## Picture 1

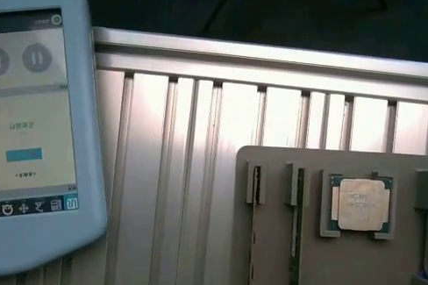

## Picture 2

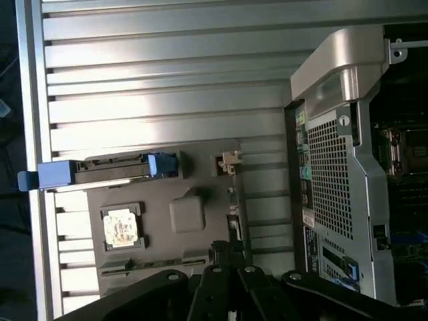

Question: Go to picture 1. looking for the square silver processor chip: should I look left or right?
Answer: right

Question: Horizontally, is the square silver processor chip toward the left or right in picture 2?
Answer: left

